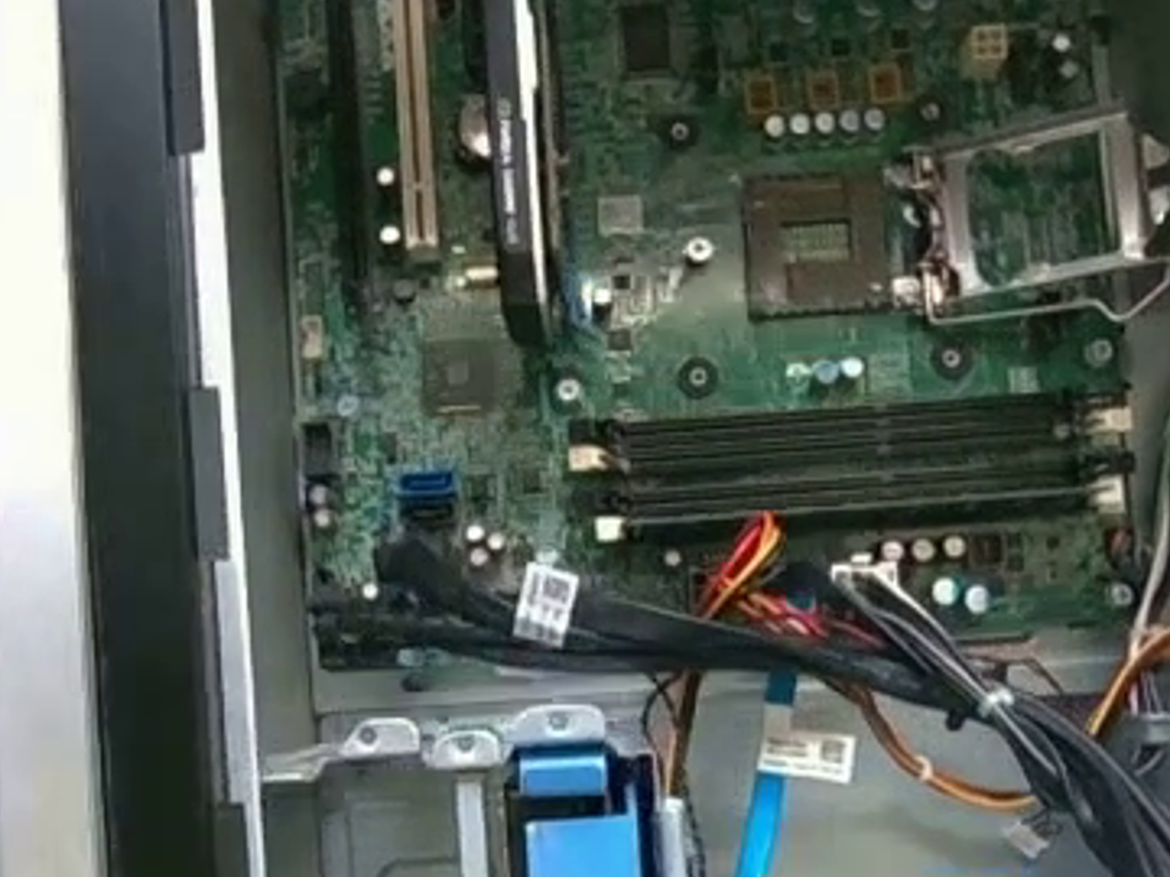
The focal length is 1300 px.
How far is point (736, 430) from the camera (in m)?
0.378
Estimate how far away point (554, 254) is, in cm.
33.0
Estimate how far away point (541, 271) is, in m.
0.323
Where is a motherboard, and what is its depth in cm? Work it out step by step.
Position in the image: (706, 157)
Opposite edges: (294, 237), (1139, 237)
Size in the image = 1139 - 294 = 845 px
Actual size ≈ 24.5 cm
Distance = focal length · actual size / size in the image = 1300 · 24.5 / 845 = 37.7 cm
